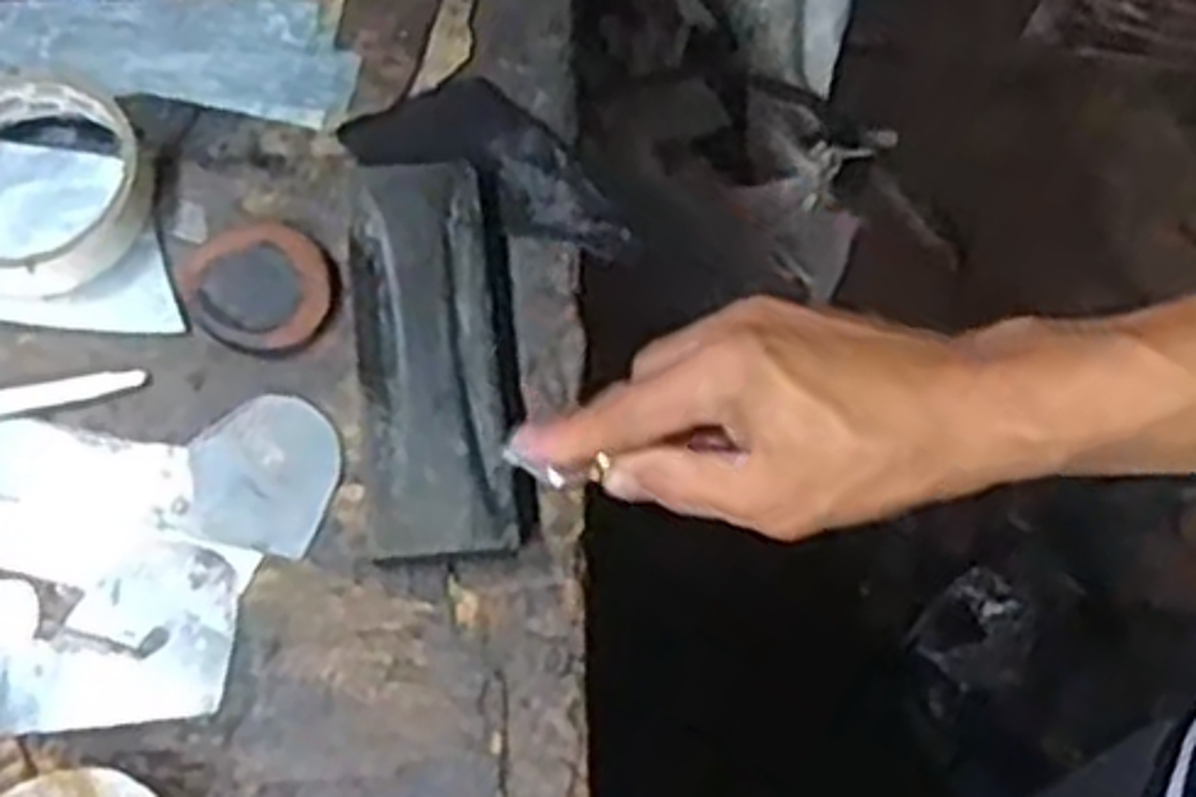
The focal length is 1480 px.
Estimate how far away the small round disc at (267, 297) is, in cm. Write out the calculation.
Edges: (180, 286), (337, 286)
Actual span ≈ 5.9 cm
Apparent span = 337 − 180 = 157 px
Distance = focal length × actual span / apparent span = 1480 × 5.9 / 157 = 55.6 cm
